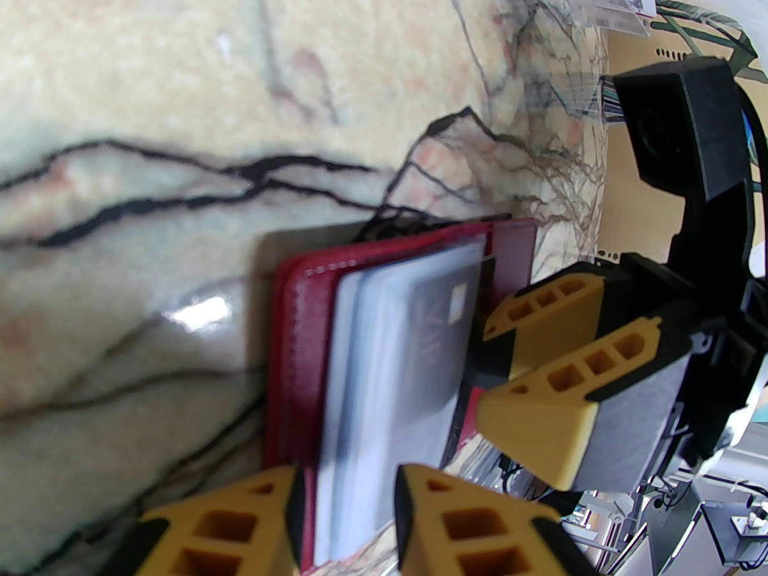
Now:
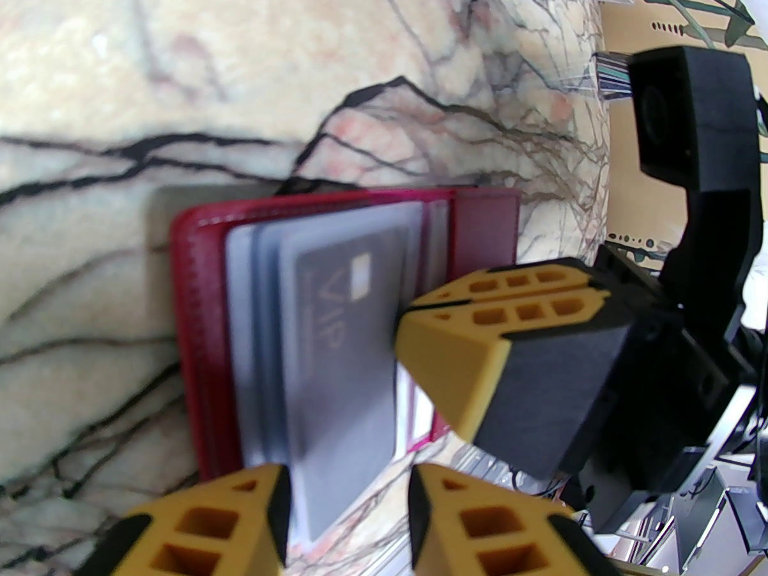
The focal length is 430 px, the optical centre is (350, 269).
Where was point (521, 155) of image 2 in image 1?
[543, 180]
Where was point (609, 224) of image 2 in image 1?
[599, 241]
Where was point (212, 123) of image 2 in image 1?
[325, 147]
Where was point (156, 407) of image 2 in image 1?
[245, 436]
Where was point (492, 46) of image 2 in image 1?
[531, 76]
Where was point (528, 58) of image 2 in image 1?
[555, 86]
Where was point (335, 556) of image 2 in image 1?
[362, 562]
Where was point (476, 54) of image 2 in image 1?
[520, 85]
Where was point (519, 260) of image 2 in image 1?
[533, 279]
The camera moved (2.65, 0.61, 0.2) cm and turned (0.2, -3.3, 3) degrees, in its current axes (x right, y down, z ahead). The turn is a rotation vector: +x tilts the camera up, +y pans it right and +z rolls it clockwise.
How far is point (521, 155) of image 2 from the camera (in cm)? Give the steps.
Same point in image 1: (543, 180)
Lens distortion: too large to triangulate
Depth ≈ 20.8 cm
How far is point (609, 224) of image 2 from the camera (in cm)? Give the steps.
Same point in image 1: (599, 241)
Lens distortion: too large to triangulate
Depth ≈ 55.5 cm
